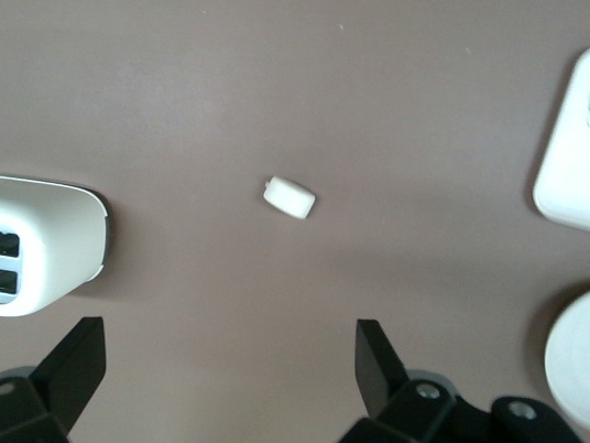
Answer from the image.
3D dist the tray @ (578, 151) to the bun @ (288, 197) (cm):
37.2
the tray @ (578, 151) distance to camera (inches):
21.1
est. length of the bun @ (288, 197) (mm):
69
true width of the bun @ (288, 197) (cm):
4.0
